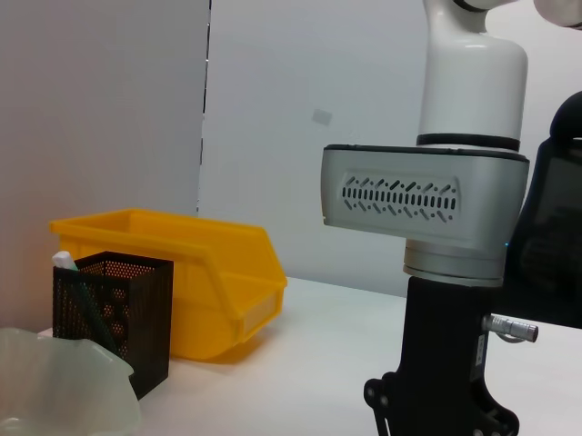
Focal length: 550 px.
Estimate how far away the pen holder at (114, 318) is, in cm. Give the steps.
Real span ≈ 9.7 cm
Opposite edges: (52, 322), (170, 327)
Apparent span = sqrt((170 - 52)^2 + (327 - 322)^2) = 118 px
Distance = focal length * real span / apparent span = 550 * 9.7 / 118 = 45.2 cm
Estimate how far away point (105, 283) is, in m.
0.43
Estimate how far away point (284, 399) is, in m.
0.49
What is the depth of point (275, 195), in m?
0.90
